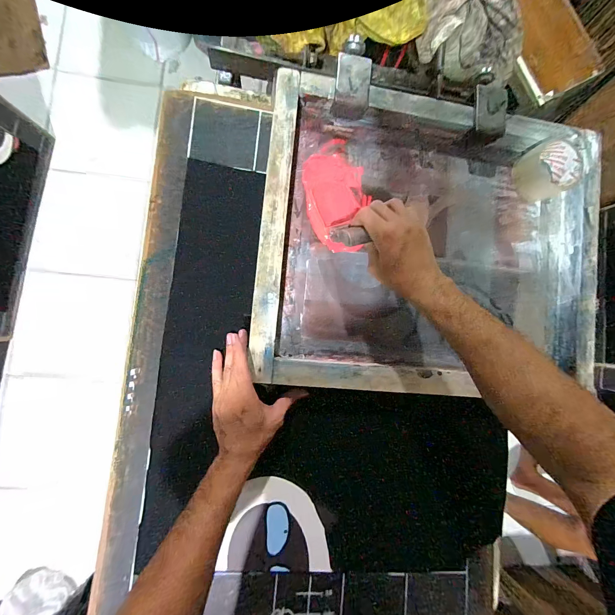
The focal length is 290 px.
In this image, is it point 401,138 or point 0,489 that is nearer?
point 401,138

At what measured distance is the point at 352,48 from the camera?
0.465 metres

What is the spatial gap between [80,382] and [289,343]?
1.415 metres

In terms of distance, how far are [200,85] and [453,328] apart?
52.1 centimetres

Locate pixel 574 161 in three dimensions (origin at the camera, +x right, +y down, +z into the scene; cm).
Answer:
(44.8, -24.6, 49.4)

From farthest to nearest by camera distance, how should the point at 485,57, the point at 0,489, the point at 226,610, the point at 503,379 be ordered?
the point at 0,489 > the point at 485,57 > the point at 226,610 > the point at 503,379

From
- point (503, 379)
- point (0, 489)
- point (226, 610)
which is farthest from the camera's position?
point (0, 489)

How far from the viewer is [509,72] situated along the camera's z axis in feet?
1.784

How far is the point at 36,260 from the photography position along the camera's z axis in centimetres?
115.9

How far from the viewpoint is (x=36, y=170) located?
43.31 inches

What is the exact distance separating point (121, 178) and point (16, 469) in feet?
4.158

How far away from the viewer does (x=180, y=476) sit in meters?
0.418

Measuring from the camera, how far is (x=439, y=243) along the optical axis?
0.506 meters

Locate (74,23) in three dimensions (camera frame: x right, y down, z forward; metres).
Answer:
(-0.938, -1.143, 1.183)

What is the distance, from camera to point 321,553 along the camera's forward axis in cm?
44.3

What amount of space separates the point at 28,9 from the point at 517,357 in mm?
2041

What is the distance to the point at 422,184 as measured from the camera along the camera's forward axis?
1.636ft

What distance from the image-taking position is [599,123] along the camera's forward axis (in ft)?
3.571

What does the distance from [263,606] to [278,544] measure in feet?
0.307

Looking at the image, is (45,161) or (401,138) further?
(45,161)

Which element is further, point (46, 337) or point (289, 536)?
point (46, 337)

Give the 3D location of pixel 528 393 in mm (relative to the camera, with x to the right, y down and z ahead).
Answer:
(215, 84, 287)

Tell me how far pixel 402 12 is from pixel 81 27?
4.710 feet
